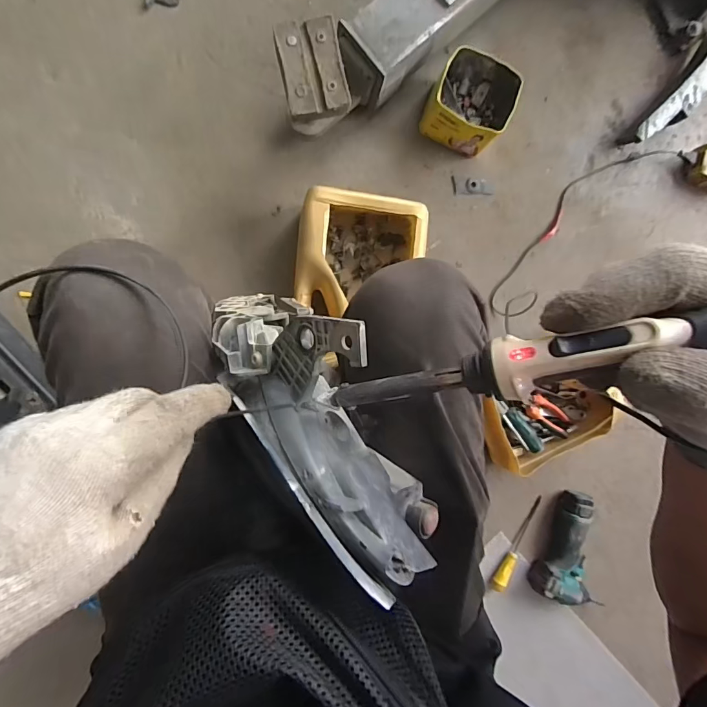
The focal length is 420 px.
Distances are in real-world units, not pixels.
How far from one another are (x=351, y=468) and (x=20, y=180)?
0.751 m

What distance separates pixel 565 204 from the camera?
32.41 inches

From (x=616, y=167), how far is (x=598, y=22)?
0.293 metres

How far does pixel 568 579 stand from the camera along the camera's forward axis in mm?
812

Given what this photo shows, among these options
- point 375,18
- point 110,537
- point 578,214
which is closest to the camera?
point 110,537

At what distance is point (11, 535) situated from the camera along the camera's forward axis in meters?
0.168

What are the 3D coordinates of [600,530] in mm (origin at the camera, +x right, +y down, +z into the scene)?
(503, 361, 869)

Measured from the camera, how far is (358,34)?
2.060 feet

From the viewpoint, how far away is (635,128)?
82.9cm

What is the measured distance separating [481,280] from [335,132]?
1.227ft

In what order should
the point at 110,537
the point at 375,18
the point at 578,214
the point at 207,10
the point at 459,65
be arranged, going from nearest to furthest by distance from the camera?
the point at 110,537 → the point at 375,18 → the point at 207,10 → the point at 459,65 → the point at 578,214

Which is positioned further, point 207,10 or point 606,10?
point 606,10

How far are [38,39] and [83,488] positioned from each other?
0.820 meters

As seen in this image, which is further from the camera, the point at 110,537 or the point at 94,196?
the point at 94,196

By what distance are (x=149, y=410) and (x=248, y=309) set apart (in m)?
0.199

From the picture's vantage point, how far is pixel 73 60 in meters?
0.654

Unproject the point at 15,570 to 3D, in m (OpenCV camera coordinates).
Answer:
(-0.136, 0.087, 0.167)

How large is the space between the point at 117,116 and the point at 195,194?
0.538 feet

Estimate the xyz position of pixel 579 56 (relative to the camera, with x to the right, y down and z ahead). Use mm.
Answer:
(448, -591, 836)

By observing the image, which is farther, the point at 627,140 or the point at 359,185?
the point at 627,140

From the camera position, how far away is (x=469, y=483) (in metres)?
0.329

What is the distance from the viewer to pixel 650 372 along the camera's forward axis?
157 millimetres

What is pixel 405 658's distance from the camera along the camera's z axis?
241 mm
